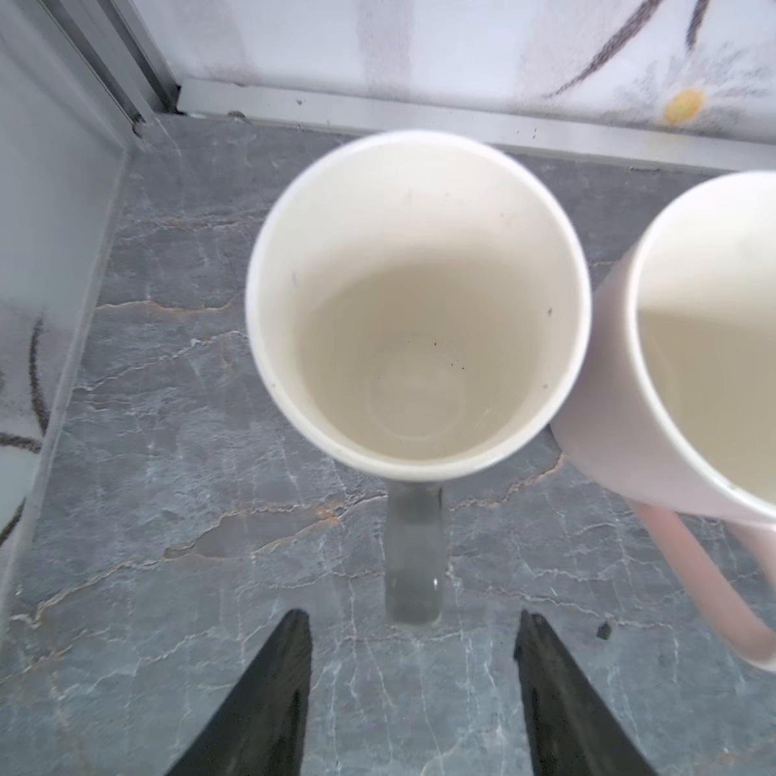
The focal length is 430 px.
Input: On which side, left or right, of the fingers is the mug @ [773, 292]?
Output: right
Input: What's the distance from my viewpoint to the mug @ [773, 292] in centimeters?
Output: 12.7
